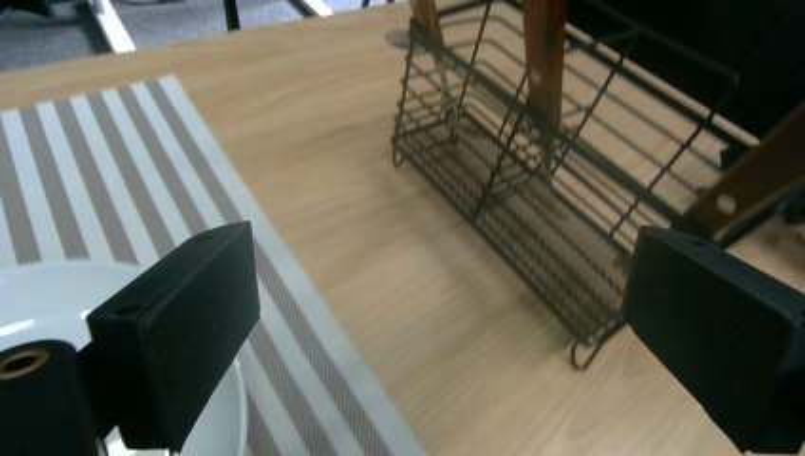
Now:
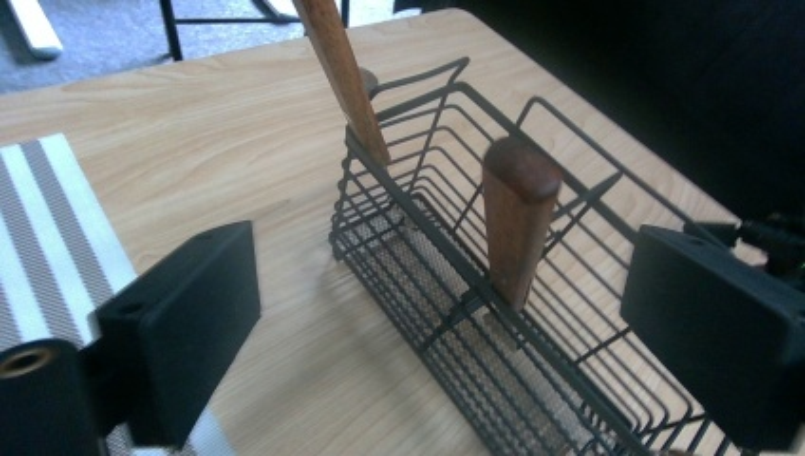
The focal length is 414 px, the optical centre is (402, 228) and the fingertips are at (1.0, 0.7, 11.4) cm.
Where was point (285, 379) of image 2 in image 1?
[356, 246]
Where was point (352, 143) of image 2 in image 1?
[415, 31]
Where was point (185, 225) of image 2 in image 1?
[271, 138]
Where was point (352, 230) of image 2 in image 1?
[411, 137]
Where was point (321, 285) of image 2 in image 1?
[384, 184]
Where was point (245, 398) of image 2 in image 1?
[324, 257]
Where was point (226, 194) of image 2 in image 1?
[304, 118]
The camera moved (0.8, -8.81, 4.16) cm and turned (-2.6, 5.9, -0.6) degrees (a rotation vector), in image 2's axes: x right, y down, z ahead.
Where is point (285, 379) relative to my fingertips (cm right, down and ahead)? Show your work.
Match in image 1: (356, 246)
Lens distortion: small
Without the rotation = (356, 246) rotated by (2.6, -5.9, 0.6) degrees = (312, 227)
Shift in y = 227 - 379 = -152 px
Pixels from centre = 227 - 228 = -1 px
Depth = (focal length * move down - pixels from centre * move ahead) / shift = (414 * (-8.81) - (-1) * 4.16) / (-152) = (-3647.34 - (-4.16)) / (-152) = -3643.18 / (-152) = 24.0 cm
Right of the camera = (x - centre x) * depth / focal length = (285 - 402) * 24.0 / 414 = -6.8 cm
Down from the camera = (y - centre y) * depth / focal length = (379 - 228) * 24.0 / 414 = 8.8 cm
Offset = (right, down, depth) - fingertips = (-6.8, 8.8, 24.0) - (1.0, 0.7, 11.4) = (-7.8, 8.1, 12.6) cm
Between the fingers? no
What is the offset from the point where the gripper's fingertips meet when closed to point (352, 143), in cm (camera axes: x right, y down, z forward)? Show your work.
Match in image 1: (415, 31)
Lens distortion: small
Without the rotation = (415, 31) rotated by (2.6, -5.9, 0.6) degrees = (374, 7)
Shift in y = 7 - 143 = -136 px
Pixels from centre = 7 - 228 = -221 px
Depth = (focal length * move down - pixels from centre * move ahead) / shift = (414 * (-8.81) - (-221) * 4.16) / (-136) = (-3647.34 - (-919.36)) / (-136) = -2727.98 / (-136) = 20.1 cm
Right of the camera = (x - centre x) * depth / focal length = (352 - 402) * 20.1 / 414 = -2.4 cm
Down from the camera = (y - centre y) * depth / focal length = (143 - 228) * 20.1 / 414 = -4.1 cm
Offset = (right, down, depth) - fingertips = (-2.4, -4.1, 20.1) - (1.0, 0.7, 11.4) = (-3.4, -4.8, 8.7) cm
Between the fingers? no
